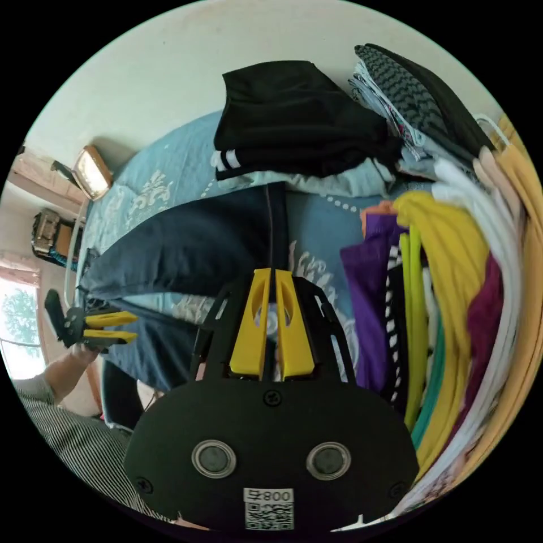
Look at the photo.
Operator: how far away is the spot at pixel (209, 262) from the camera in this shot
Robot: About 0.278 m.
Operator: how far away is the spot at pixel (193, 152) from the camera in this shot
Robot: About 0.349 m.
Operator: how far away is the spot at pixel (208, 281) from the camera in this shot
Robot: About 0.274 m.
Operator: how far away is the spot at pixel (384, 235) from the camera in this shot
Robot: About 0.167 m.
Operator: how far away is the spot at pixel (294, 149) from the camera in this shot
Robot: About 0.192 m.
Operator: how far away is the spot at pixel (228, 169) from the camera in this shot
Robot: About 0.227 m.
